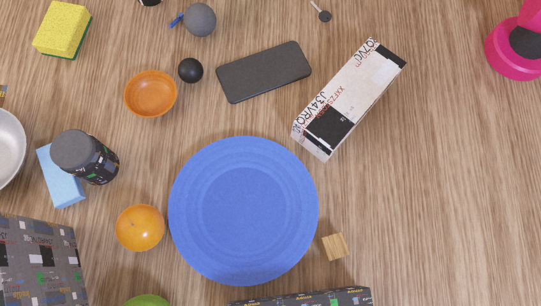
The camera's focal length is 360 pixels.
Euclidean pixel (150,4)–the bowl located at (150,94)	0.179m
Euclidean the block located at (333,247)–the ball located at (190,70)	0.355m
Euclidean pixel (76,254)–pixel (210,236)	0.195m
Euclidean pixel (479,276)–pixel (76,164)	0.594m
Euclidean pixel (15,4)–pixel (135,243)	0.520m
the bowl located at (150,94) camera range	0.607m
